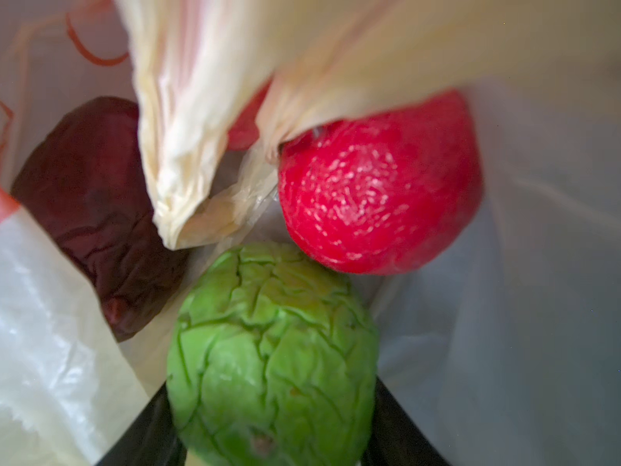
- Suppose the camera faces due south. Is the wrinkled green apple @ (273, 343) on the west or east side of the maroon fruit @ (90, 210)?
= west
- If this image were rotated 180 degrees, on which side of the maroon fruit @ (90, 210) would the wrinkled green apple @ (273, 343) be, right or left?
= left
